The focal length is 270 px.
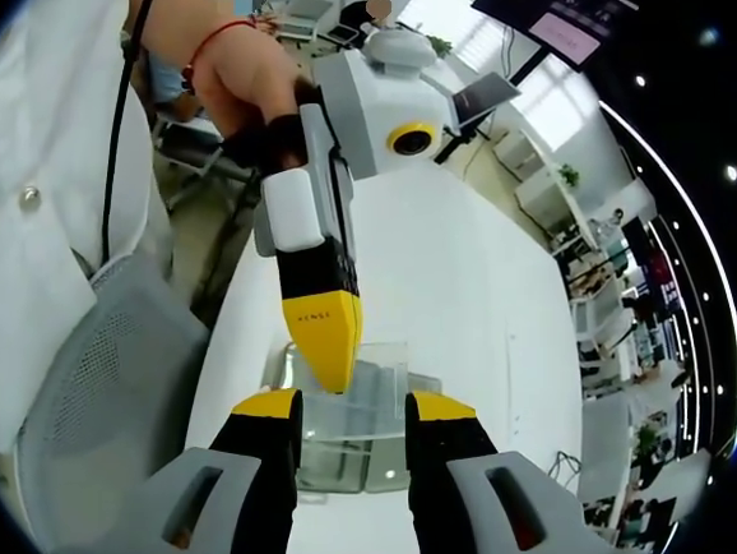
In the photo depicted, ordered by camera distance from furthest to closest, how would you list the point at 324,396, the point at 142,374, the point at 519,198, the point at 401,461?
the point at 519,198 > the point at 401,461 > the point at 142,374 > the point at 324,396

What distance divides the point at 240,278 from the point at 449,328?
0.356 meters

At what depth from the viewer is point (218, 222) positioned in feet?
3.502

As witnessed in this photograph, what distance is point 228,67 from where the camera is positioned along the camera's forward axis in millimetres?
104

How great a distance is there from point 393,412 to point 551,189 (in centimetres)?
403.4

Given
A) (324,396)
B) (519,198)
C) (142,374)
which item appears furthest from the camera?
(519,198)

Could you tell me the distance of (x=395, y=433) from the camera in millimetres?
116

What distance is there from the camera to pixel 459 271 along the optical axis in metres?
0.559

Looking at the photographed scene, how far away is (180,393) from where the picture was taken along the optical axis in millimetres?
222

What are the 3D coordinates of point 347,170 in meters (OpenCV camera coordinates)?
(-0.013, -0.069, 0.165)

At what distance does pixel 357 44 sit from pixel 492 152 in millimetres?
2972

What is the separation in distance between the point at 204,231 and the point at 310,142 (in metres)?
1.158

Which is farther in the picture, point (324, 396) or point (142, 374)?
point (142, 374)

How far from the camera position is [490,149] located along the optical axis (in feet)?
13.350

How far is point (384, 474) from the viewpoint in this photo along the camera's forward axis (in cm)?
26.8

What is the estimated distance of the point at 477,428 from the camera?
73mm

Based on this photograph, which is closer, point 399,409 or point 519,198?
point 399,409

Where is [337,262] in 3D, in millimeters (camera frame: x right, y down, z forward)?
(-12, -6, 107)

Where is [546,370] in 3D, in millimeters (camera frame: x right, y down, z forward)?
(508, 266, 614)

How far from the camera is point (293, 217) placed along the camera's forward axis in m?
0.099

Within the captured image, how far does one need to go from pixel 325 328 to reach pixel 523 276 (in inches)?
32.05

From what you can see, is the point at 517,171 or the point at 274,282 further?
the point at 517,171

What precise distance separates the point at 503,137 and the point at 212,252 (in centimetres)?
494.2
